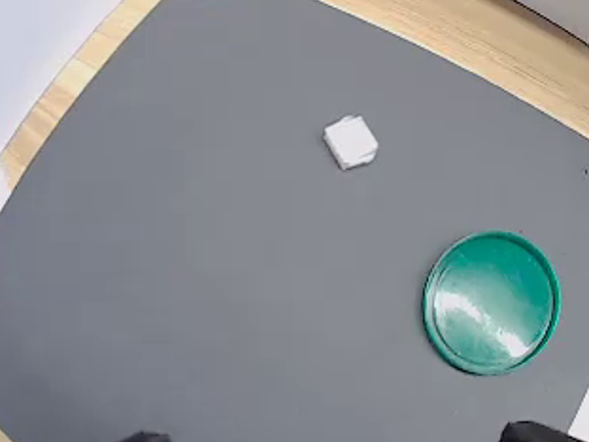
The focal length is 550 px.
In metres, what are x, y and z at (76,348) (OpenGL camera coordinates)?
(-0.132, -0.080, -0.279)

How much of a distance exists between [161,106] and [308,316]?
0.535ft

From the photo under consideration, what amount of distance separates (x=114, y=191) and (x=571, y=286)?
0.952 feet

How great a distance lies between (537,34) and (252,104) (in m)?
0.228

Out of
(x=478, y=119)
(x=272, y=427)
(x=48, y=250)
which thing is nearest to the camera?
(x=272, y=427)

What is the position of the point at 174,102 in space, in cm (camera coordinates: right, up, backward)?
(-7.9, 7.5, -33.5)

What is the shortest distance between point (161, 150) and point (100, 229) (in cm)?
6.4

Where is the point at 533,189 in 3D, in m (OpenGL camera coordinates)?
(0.151, 0.017, -0.315)

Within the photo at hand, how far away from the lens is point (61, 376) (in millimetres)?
272

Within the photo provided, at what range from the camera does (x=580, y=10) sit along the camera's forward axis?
0.335 m

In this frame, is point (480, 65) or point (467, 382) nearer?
point (467, 382)

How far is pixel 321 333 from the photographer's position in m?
0.286

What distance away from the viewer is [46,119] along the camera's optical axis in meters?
0.332

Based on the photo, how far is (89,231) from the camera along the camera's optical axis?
1.001ft

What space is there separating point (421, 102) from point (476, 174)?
6.0 centimetres

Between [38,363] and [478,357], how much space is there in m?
0.264

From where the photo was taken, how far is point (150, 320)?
0.942 ft

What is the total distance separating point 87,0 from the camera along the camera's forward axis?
32.9cm

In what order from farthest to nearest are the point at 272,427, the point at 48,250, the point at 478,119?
the point at 478,119 → the point at 48,250 → the point at 272,427

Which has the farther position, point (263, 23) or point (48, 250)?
point (263, 23)

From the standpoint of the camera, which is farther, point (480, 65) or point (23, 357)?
point (480, 65)

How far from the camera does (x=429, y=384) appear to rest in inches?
10.80

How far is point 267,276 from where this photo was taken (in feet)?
0.975
